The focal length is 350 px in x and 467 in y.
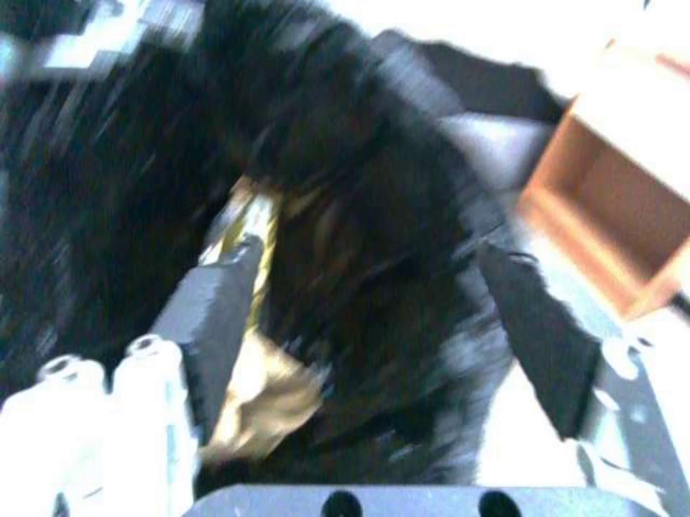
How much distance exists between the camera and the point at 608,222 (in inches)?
44.61

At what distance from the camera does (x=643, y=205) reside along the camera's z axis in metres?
1.11

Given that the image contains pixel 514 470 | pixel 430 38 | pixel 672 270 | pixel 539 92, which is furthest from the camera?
pixel 539 92

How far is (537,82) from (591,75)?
5.31 inches

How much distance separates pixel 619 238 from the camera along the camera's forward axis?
107.8 cm

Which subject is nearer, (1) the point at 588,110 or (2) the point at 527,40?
(2) the point at 527,40

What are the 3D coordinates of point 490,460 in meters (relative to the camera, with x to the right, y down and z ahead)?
(0.230, 0.240, 0.553)

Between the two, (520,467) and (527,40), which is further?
(527,40)

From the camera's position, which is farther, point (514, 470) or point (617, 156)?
point (617, 156)

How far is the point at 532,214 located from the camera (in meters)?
1.15

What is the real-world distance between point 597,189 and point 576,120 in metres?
0.27

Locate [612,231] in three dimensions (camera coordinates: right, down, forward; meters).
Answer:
(0.841, -0.065, 1.097)

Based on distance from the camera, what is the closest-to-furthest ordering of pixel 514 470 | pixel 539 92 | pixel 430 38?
pixel 514 470
pixel 430 38
pixel 539 92

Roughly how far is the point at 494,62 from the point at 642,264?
2.055ft

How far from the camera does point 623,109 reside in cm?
91.1

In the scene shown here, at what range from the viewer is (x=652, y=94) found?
86.0 cm

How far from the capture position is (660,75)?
0.85m

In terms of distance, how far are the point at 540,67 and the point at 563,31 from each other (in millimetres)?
202

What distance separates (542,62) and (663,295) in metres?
0.60

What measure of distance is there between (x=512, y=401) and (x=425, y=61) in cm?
56.4

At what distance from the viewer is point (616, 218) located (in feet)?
3.82

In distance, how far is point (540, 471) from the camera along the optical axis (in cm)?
56.8

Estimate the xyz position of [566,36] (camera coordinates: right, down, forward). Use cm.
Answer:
(52.9, -39.9, 83.3)
